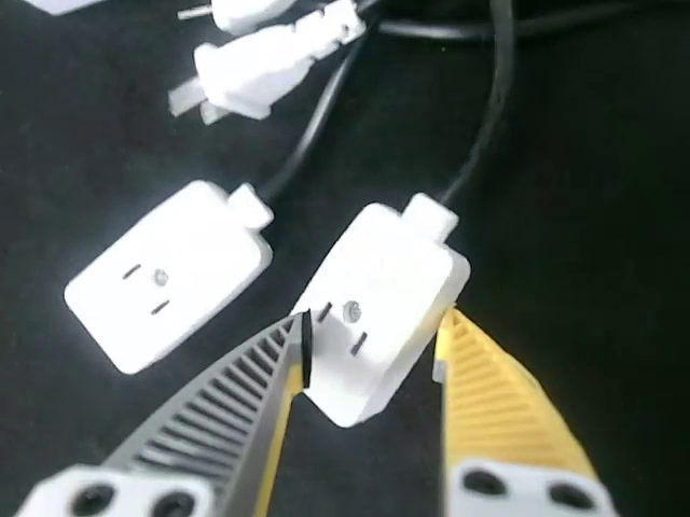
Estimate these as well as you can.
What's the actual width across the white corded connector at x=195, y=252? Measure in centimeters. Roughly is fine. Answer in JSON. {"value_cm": 3}
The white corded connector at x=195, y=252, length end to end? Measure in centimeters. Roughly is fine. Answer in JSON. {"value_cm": 6}
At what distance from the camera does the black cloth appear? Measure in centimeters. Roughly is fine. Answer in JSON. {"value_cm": 12}
